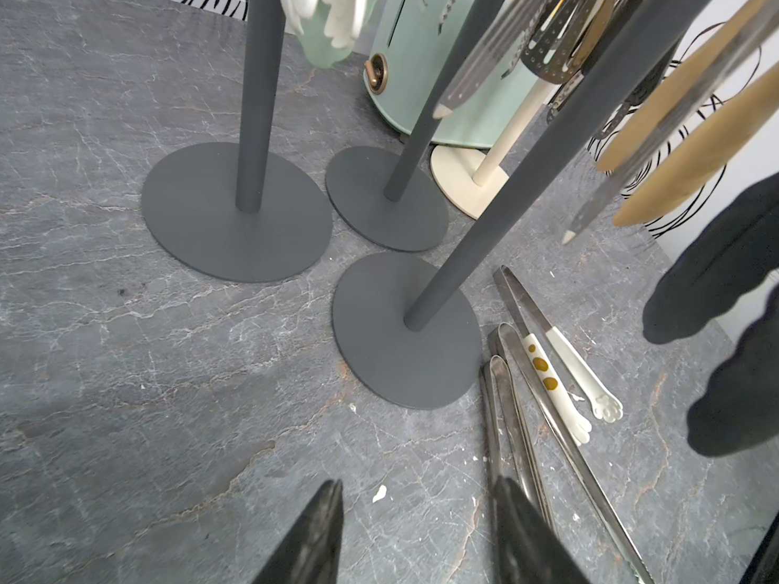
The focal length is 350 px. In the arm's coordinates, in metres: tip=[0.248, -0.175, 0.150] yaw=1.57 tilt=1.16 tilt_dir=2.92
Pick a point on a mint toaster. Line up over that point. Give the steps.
Mint toaster: pixel (408, 79)
Spot straight below the gripper: (302, 531)
Gap right in the image ≈ 0.027 m
Gap up in the image ≈ 0.389 m
Image right, in the arm's axes = (cos(yaw), sin(yaw)) = (cos(1.57), sin(1.57)) = (0.001, 1.000)
Image up, in the arm's axes = (-sin(yaw), cos(yaw)) = (-1.000, 0.001)
Move = gap right × image right + gap up × image up = 0.027 × (0.001, 1.000) + 0.389 × (-1.000, 0.001) = (-0.389, 0.027) m
Target = tip + move = (0.248, -0.175) + (-0.389, 0.027) = (-0.141, -0.148) m
Length of the move = √((-0.389)² + 0.027²) = 0.390 m
Lined up before the move (within 0.02 m)? 0.390 ≥ 0.02, so no
